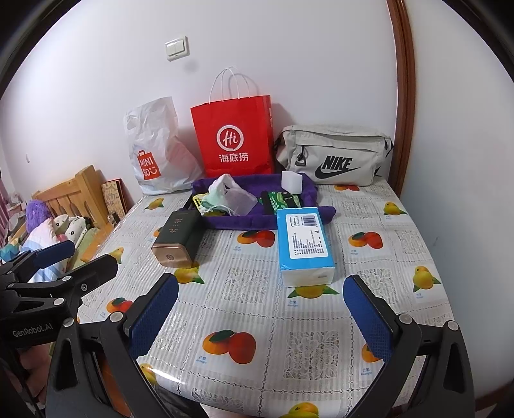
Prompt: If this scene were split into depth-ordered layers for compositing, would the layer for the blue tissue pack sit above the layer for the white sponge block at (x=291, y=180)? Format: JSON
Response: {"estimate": "yes"}

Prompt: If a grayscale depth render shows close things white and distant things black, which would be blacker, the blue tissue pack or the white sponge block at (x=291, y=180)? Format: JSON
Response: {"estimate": "the white sponge block"}

